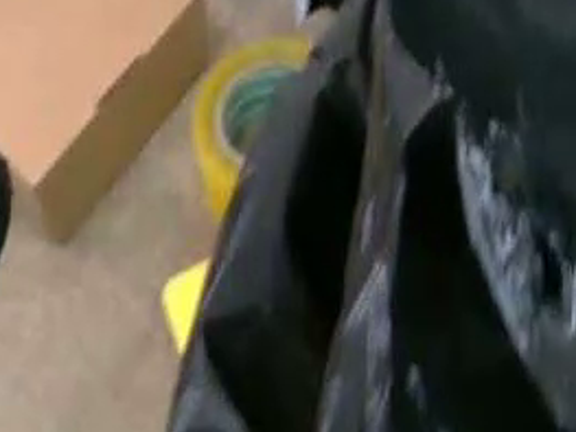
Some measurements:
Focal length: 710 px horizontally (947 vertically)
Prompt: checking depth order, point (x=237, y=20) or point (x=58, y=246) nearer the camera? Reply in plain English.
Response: Going with point (x=58, y=246).

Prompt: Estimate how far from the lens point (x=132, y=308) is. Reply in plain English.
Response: Estimated at 49.7 centimeters.

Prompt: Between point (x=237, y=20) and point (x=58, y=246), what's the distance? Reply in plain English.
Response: Somewhere around 23.1 centimeters.

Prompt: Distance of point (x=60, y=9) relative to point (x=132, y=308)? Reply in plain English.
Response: approx 20.5 centimeters

